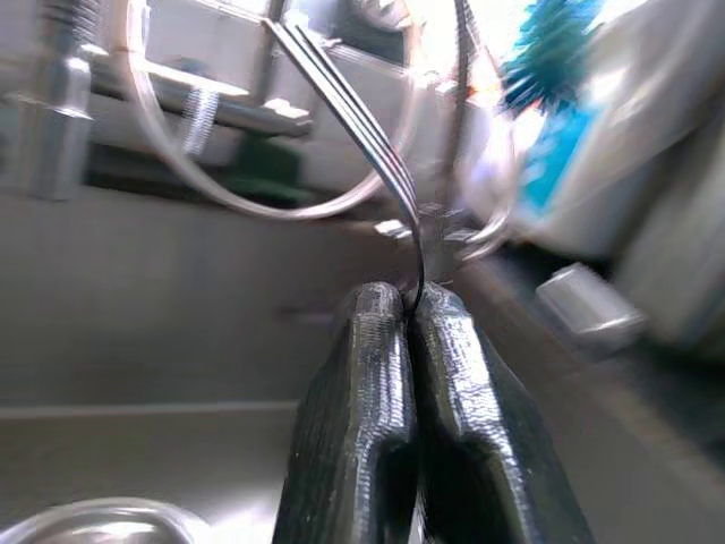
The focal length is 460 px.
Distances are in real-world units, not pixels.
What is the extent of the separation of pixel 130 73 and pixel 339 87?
28.3 cm

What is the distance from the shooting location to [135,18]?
0.298m

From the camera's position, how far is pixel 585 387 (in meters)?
0.300

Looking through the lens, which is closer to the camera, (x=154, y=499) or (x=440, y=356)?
(x=440, y=356)

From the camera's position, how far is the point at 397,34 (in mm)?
427

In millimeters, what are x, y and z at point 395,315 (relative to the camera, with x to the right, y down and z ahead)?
(6, 8, 77)

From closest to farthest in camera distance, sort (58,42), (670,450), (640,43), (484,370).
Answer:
(484,370) < (58,42) < (670,450) < (640,43)

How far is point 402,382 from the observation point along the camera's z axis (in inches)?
2.55

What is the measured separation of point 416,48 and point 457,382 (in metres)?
0.424

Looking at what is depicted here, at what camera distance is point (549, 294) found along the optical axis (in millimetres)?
370

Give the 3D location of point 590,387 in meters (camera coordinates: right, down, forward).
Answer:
(0.152, 0.078, 0.297)

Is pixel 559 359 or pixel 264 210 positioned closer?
pixel 559 359

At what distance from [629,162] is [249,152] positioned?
32.1 centimetres

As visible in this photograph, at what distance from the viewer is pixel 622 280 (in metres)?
0.387

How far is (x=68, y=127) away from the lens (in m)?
0.164

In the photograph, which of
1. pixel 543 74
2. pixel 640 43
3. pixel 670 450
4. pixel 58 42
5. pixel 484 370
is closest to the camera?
pixel 484 370

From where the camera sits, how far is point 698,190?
0.339 metres

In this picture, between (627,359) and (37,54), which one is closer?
(37,54)

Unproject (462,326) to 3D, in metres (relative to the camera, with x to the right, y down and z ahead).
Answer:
(0.016, 0.009, 0.073)

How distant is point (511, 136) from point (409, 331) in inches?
12.49

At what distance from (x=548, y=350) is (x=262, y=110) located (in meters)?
0.284

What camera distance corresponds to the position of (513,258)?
1.409ft

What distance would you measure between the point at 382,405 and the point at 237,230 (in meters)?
0.336
